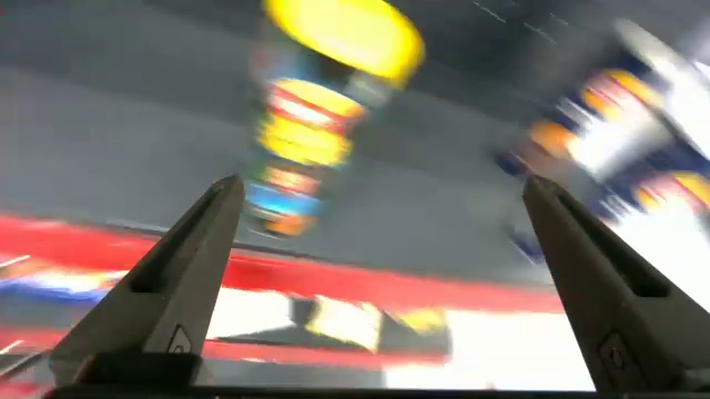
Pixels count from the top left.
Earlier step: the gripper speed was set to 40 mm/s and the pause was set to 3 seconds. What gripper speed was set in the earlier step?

40 mm/s

Please determine how far apart the point at (356, 171) and the point at (414, 88) are. Answer in inches. A rough figure will do. Digits only.

8

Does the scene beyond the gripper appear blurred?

Yes, it appears blurred.

What's the 3D distance the blurred yellow-lidded can near (322, 122) to the point at (443, 338) in inches? A rough figure will do. Digits only.

29

Checking: how far is the point at (290, 61) from the point at (103, 258) in inches? A rough figure will do. Digits only.

9

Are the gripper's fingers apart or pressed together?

They are apart.

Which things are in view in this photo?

A container with a yellow top, some dark containers with orange and white markings, a red-edged shelf, and two dark gripper fingers are in view.

